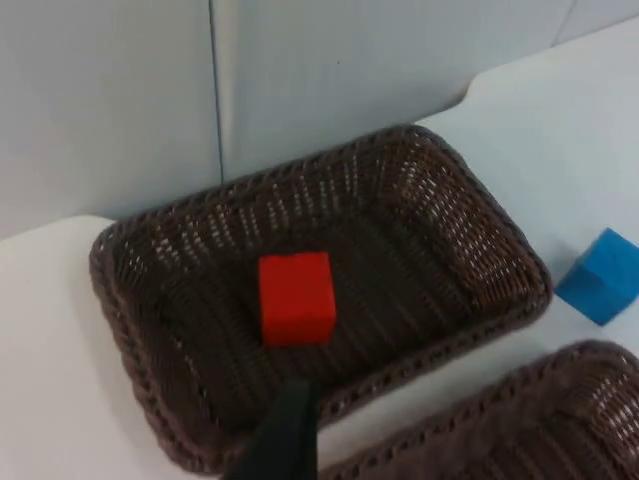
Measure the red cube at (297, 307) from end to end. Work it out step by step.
Actual size ≈ 6.7 cm
Endpoints: (294, 255), (300, 344)
Size in the image = √((300 − 294)² + (344 − 255)²) = 89 px
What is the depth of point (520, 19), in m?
0.61
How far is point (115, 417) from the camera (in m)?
0.43
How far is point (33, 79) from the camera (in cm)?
38.8
